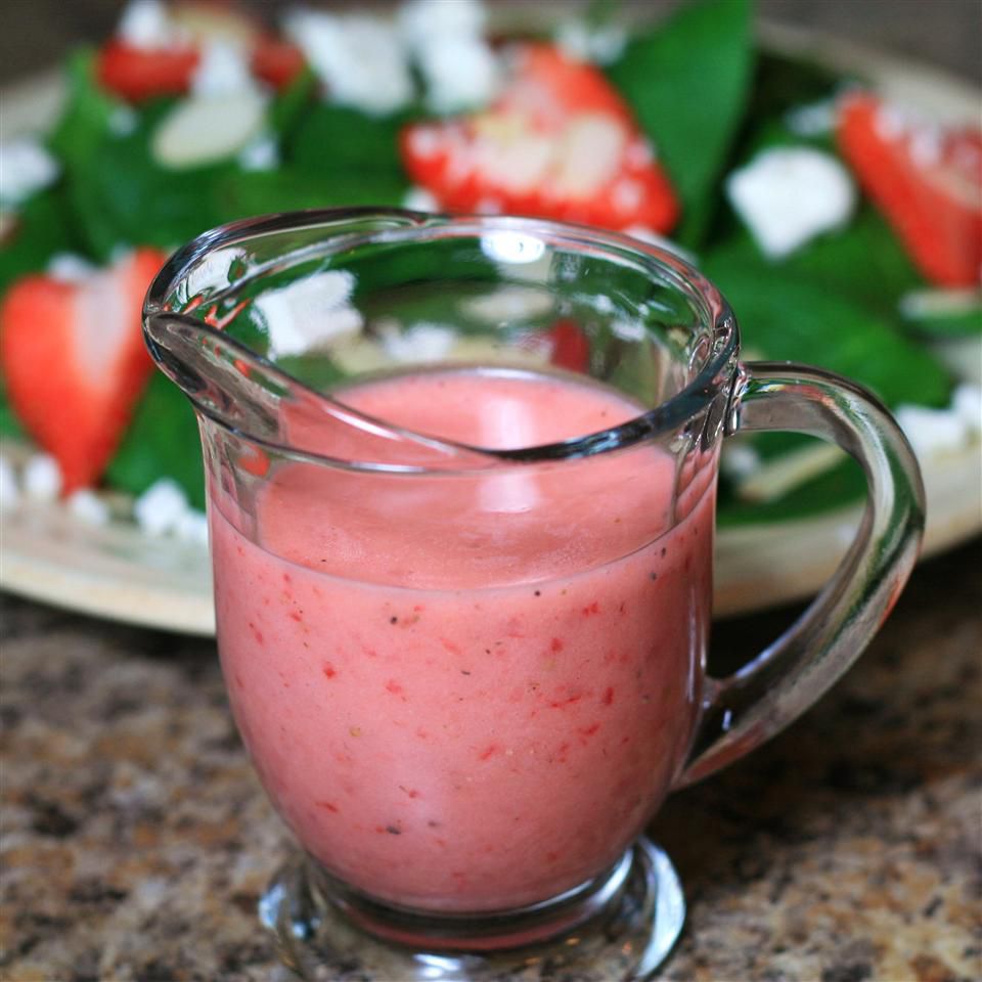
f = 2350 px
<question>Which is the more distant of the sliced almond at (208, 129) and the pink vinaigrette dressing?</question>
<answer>the sliced almond</answer>
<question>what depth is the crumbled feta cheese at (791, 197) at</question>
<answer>34.8 cm</answer>
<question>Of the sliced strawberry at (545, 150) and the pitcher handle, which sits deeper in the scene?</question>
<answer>the sliced strawberry</answer>
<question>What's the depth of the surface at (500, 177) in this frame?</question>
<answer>34.9 cm</answer>
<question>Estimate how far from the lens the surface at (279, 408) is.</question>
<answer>22.4 cm</answer>
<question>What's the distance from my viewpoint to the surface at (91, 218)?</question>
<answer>36.5 cm</answer>
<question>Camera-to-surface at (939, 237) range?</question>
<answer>36.0 cm</answer>
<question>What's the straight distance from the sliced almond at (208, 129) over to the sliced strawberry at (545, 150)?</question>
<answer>5.4 cm</answer>
